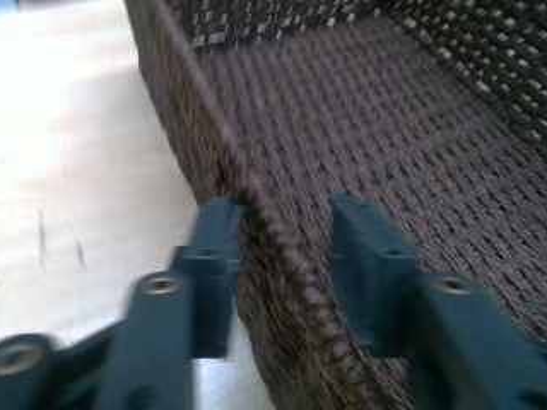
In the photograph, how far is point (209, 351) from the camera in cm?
7.7

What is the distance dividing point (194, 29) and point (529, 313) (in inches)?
11.40

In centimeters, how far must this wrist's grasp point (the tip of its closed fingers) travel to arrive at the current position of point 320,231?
11.2

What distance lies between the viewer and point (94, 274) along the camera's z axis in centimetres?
20.2

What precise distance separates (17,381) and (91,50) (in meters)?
0.341

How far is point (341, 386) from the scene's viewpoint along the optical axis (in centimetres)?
7.5

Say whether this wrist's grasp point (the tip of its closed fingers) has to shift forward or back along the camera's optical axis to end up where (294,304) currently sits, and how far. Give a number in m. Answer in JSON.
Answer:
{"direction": "back", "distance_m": 0.026}

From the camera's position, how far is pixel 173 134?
0.760ft

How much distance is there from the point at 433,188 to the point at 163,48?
0.186 meters

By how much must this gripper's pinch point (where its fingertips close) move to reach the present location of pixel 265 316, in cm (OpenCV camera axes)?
(-0.3, 3.1, 1.3)

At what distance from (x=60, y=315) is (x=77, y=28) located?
0.280m

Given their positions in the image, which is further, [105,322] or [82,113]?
[82,113]

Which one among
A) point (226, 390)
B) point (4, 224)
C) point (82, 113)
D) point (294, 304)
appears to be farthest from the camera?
point (82, 113)

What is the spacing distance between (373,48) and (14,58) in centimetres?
31.2

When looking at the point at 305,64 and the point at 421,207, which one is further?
the point at 305,64

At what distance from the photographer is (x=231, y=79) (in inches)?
11.45

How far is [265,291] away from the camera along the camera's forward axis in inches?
4.53

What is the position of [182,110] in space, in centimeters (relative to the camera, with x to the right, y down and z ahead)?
(-4.6, -4.8, 18.4)

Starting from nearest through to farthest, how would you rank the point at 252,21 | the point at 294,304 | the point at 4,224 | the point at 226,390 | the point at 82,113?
the point at 294,304 < the point at 226,390 < the point at 4,224 < the point at 82,113 < the point at 252,21

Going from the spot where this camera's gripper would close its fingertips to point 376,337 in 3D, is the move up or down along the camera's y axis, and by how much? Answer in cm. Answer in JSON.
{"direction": "down", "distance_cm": 2.0}

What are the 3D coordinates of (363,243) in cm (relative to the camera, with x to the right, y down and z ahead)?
(1.9, 0.8, 8.2)

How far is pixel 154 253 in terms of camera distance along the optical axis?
0.702 feet

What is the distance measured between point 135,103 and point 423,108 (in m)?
0.224

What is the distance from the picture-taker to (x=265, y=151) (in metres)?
0.254

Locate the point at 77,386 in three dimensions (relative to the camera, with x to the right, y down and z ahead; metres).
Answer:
(-0.032, 0.030, 0.058)

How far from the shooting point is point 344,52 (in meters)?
0.326
